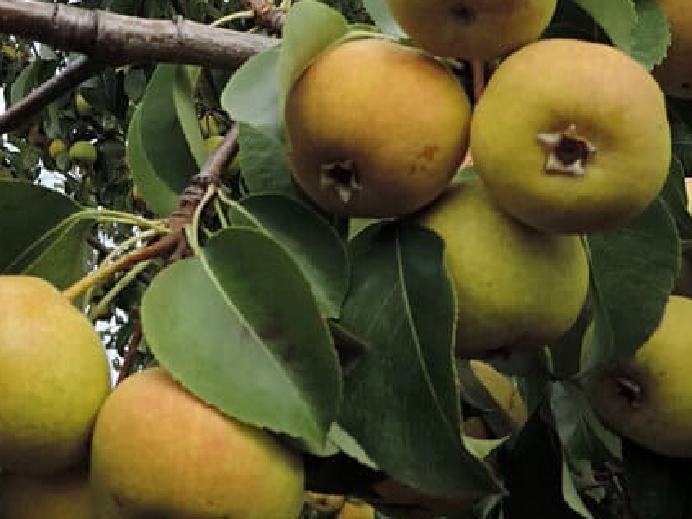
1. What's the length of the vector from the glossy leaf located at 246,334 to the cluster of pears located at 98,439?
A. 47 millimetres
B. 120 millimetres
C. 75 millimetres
A. 47 millimetres
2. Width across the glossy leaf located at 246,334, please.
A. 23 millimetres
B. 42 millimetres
B. 42 millimetres
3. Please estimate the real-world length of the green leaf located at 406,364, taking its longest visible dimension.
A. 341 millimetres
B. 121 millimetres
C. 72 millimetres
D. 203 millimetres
C. 72 millimetres
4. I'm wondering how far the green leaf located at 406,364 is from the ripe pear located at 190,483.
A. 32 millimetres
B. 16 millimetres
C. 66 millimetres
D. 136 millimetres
C. 66 millimetres
